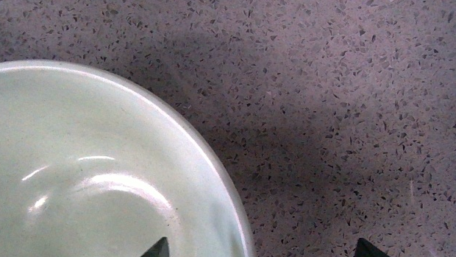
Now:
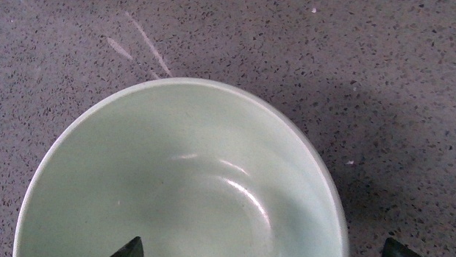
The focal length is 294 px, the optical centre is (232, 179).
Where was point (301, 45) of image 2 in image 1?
out of view
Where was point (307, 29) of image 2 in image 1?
out of view
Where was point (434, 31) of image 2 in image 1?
out of view
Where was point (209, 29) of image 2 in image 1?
out of view
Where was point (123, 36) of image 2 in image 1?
out of view
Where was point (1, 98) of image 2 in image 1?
out of view
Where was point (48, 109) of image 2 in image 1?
out of view
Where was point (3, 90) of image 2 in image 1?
out of view
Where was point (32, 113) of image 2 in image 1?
out of view
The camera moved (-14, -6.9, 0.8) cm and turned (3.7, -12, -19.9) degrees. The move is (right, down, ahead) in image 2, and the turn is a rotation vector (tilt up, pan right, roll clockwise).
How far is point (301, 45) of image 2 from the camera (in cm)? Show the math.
Match in image 1: out of view, so can't triangulate
Depth ~ 18.0 cm
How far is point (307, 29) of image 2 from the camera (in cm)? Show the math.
Match in image 1: out of view, so can't triangulate
Depth ~ 18.1 cm
